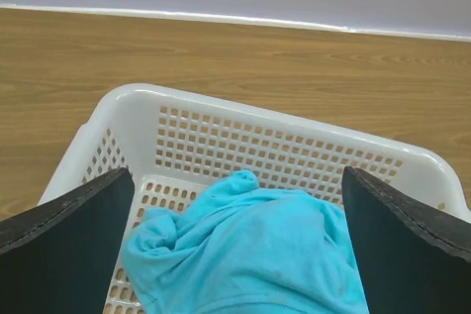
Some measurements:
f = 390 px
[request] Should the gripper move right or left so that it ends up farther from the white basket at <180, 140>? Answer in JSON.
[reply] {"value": "right"}
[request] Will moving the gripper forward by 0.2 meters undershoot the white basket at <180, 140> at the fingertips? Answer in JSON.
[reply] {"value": false}
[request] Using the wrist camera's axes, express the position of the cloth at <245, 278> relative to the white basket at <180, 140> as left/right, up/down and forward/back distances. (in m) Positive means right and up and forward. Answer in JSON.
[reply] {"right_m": 0.068, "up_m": -0.108, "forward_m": -0.088}
